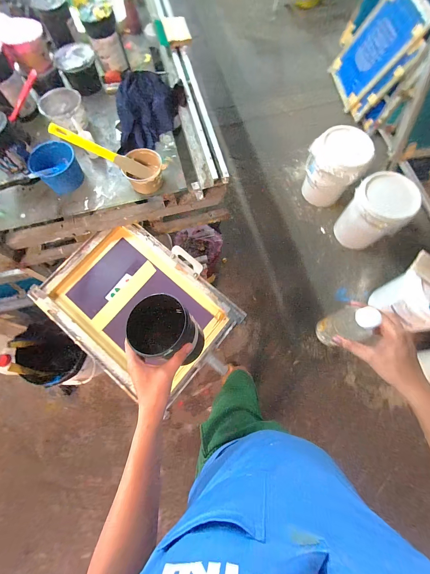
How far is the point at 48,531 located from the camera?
1181mm

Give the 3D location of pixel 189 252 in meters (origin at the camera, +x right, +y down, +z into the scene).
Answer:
(-0.130, -0.180, 1.242)

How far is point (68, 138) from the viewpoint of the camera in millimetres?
618

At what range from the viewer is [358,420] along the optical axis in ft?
3.852

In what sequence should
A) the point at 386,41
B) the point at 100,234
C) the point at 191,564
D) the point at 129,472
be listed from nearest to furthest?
the point at 191,564
the point at 129,472
the point at 100,234
the point at 386,41

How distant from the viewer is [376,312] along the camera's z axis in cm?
36.4

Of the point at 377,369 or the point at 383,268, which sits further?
the point at 383,268

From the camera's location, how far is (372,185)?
4.046ft

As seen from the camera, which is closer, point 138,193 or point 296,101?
point 138,193

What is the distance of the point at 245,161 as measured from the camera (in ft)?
5.559

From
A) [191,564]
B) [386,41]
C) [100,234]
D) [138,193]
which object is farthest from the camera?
[386,41]

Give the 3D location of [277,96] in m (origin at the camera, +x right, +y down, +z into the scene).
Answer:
(0.493, -1.508, 1.908)

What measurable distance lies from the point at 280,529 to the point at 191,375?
0.494m

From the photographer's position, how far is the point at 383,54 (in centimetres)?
164.8

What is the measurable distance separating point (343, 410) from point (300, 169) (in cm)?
160.8

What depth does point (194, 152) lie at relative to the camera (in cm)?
76.9

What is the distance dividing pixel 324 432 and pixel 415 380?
106.3 cm

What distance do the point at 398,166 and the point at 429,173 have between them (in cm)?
32.6

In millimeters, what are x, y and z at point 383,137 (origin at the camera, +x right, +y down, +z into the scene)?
(1002, -892, 1435)

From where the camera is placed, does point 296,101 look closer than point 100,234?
No

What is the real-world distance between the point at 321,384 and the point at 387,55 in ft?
7.238

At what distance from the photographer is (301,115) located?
1.885 meters

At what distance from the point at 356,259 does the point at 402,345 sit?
125.2 centimetres
